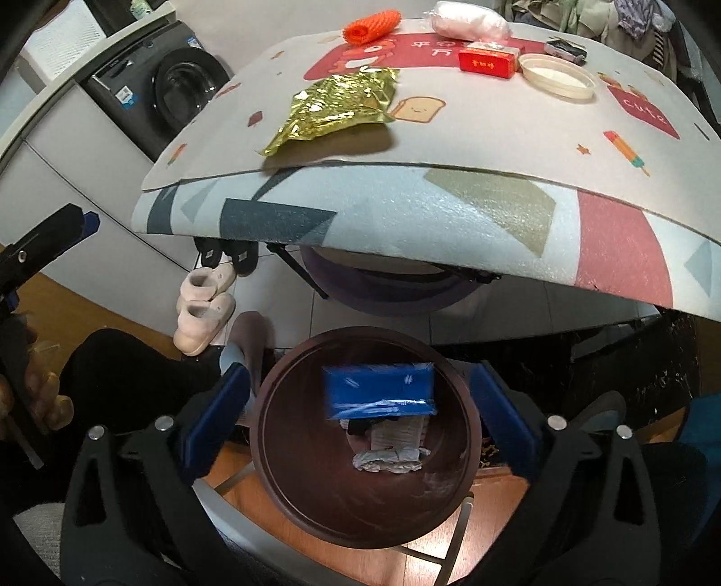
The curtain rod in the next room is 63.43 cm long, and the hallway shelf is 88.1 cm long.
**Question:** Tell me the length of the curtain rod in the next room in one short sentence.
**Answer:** The curtain rod is 63.43 cm long.

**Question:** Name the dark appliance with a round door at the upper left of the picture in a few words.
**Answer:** A front-loading washing machine

**Question:** What distance separates the bin located at (270, 433) from the camera in inches?
**Answer:** Around 11.7in.

**Question:** How far away does the point at (451, 252) sit from the point where this was shot in inches?
**Answer:** Approximately 5.9in.

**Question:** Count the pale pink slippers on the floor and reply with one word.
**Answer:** Two

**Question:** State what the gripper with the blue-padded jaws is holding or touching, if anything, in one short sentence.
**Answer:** The gripper is not holding anything; its jaws are open.

